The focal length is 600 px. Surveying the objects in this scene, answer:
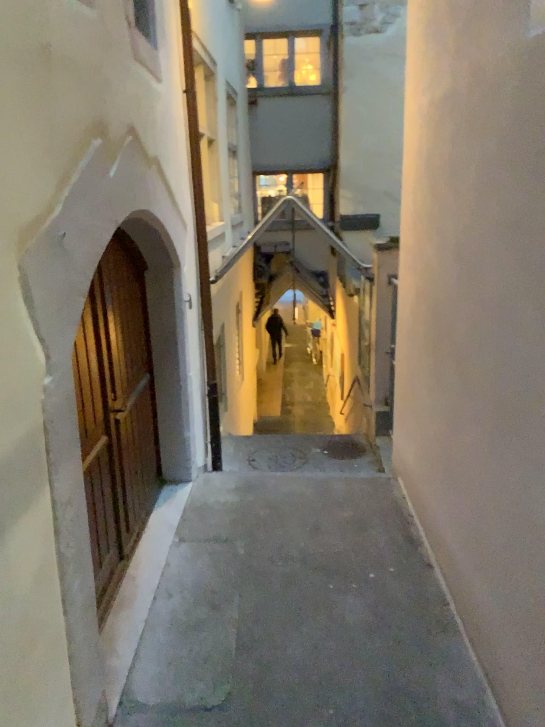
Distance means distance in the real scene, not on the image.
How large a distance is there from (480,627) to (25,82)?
2812mm

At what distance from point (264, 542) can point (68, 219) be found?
265 centimetres

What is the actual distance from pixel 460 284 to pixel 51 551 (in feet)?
7.33

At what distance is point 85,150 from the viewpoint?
231 cm

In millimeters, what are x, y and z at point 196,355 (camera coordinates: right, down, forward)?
(-629, -4, 4969)

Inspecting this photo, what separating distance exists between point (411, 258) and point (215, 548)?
242cm

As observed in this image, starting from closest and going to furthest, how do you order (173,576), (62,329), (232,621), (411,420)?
(62,329) < (232,621) < (173,576) < (411,420)

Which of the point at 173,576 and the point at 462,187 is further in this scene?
the point at 173,576

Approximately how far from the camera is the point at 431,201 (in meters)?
3.62

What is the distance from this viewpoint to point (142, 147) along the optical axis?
3.42 metres

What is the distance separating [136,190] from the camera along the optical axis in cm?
323

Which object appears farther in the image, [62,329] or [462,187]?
[462,187]

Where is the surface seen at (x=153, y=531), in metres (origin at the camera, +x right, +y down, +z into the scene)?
(-0.83, 1.23, 4.18)

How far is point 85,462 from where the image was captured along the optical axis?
319 centimetres

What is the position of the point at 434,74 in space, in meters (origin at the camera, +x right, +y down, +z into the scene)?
(0.95, -1.64, 3.48)

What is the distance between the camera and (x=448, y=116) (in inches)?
125

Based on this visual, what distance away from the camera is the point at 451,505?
10.7 feet

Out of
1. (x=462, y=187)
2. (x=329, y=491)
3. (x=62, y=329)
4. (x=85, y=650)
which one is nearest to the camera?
(x=62, y=329)

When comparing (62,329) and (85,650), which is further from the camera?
(85,650)

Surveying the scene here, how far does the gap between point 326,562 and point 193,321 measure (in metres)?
2.21

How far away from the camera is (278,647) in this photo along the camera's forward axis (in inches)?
119

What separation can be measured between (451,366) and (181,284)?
2.29m

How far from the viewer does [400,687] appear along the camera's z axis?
2.77m
